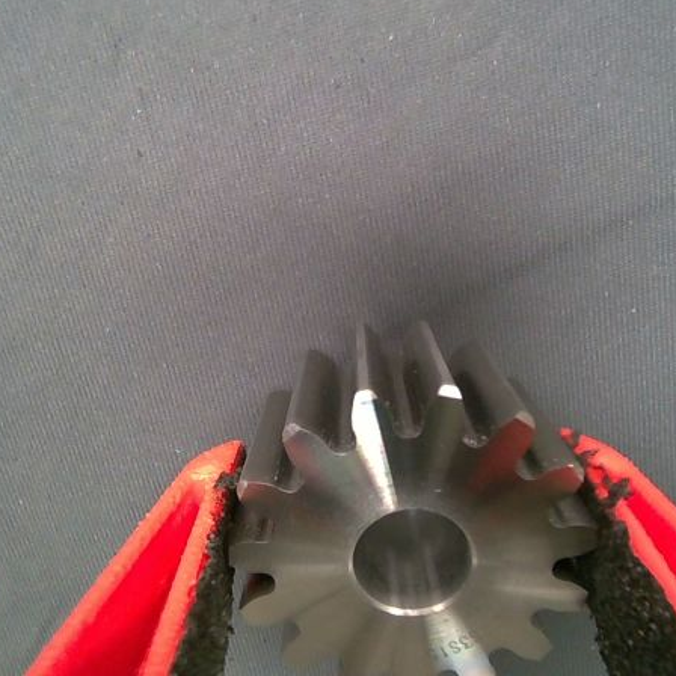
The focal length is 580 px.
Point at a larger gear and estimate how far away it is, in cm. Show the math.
Pixel: (412, 510)
Endpoints: (240, 499), (577, 499)
Size in the image = 577 - 240 = 337 px
Actual size ~ 4.4 cm
Depth = focal length * actual size / size in the image = 580 * 4.4 / 337 = 7.6 cm
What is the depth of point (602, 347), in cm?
12.6
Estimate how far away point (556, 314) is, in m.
0.124
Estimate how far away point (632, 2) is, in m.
0.114
